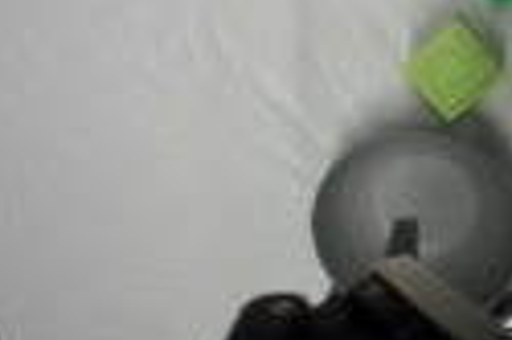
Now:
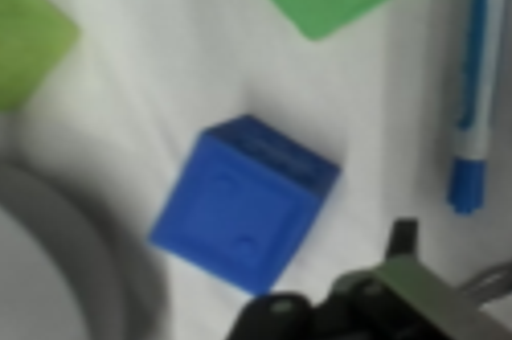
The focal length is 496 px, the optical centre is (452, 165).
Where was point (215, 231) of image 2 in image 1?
out of view
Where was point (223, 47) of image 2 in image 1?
out of view
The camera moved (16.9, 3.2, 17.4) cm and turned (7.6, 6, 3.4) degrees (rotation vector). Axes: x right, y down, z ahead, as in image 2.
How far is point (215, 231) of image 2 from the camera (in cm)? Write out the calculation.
Match in image 1: out of view, so can't triangulate
Estimated depth ≈ 20.4 cm
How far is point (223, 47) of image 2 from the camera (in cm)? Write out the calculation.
Match in image 1: out of view, so can't triangulate
Estimated depth ≈ 23.4 cm
